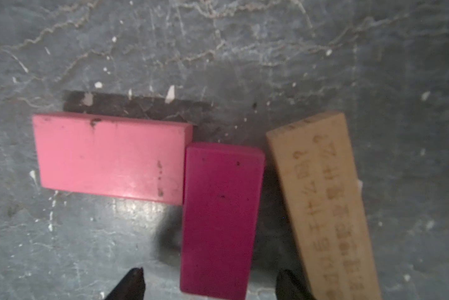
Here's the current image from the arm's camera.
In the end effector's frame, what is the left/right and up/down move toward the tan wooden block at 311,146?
3 cm to the right and 6 cm up

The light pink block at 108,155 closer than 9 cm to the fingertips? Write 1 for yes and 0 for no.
1

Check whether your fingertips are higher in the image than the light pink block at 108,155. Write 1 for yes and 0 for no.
0

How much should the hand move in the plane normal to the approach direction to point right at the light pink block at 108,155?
4 cm to the left and 5 cm up

